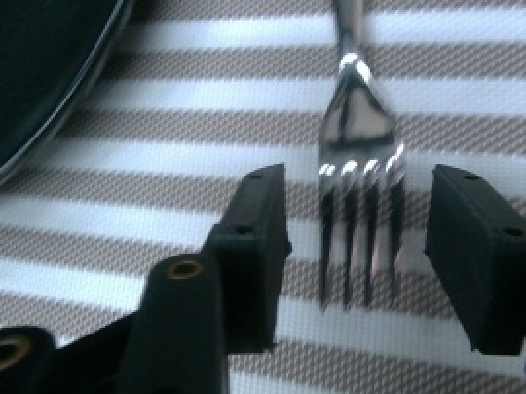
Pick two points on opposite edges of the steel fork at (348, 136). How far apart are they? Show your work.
Actual size: about 2.2 cm
Opposite edges: (320, 136), (396, 136)
Size in pixels = 396 - 320 = 76 px
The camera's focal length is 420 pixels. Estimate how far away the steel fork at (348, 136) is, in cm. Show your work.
Depth = focal length * actual size / size in pixels = 420 * 2.2 / 76 = 12.2 cm
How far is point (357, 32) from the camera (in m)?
0.133
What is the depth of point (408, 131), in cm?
12.4
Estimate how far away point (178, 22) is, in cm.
15.3
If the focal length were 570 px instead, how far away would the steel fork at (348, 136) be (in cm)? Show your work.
Depth = focal length * actual size / size in pixels = 570 * 2.2 / 76 = 16.5 cm
